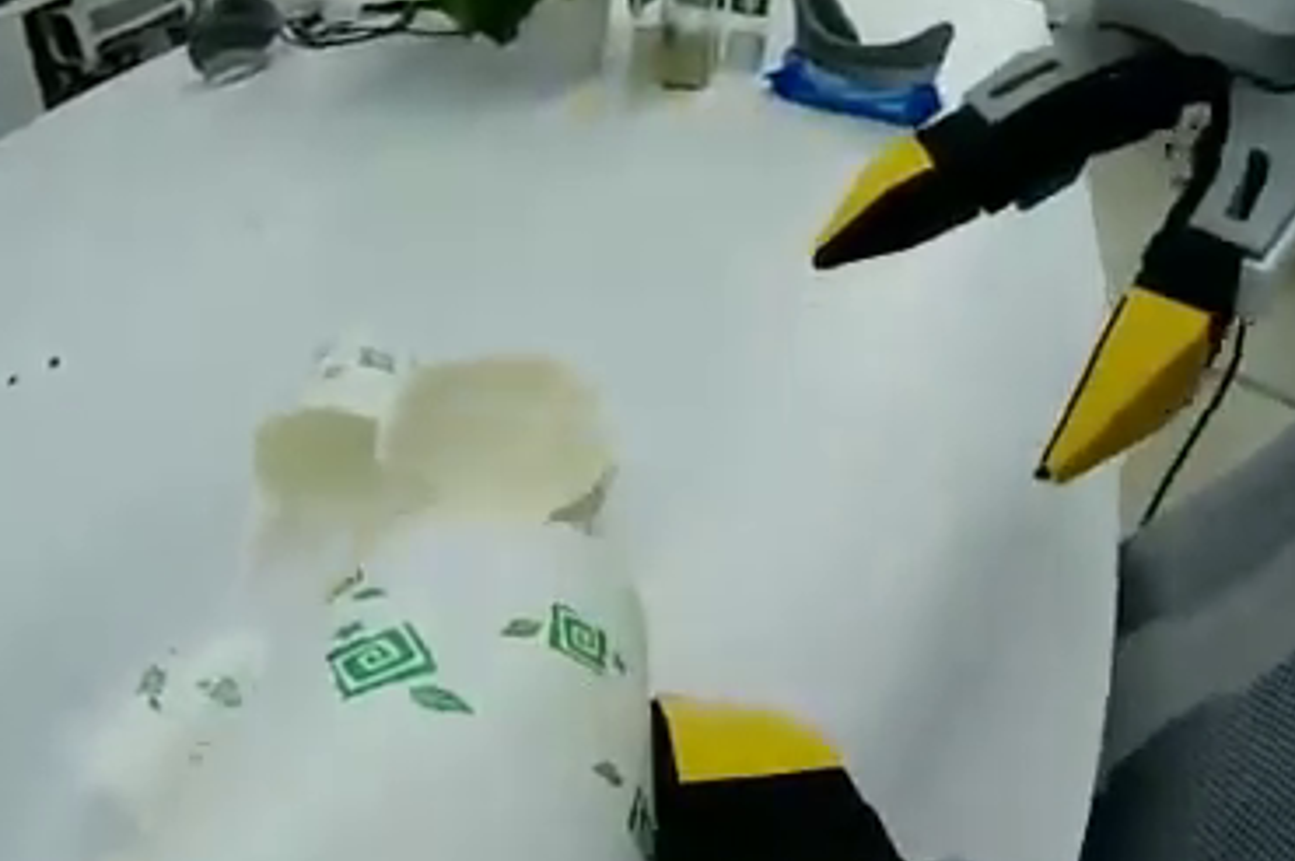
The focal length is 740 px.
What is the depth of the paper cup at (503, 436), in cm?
24.4
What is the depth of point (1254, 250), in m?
0.12
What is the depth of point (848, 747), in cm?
24.2
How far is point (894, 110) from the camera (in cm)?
68.1
